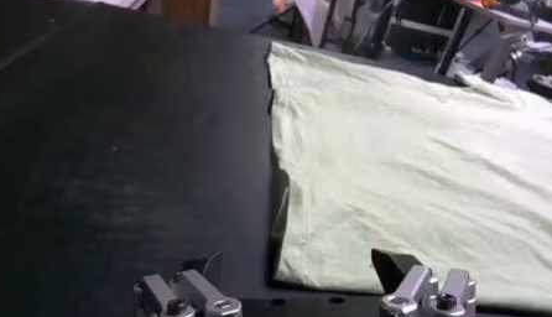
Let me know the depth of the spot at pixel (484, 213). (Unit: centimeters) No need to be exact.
about 35 cm
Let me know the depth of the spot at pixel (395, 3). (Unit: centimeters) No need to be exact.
about 213 cm
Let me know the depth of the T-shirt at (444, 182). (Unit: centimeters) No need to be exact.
about 38 cm
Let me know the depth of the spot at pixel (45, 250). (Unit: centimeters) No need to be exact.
about 22 cm
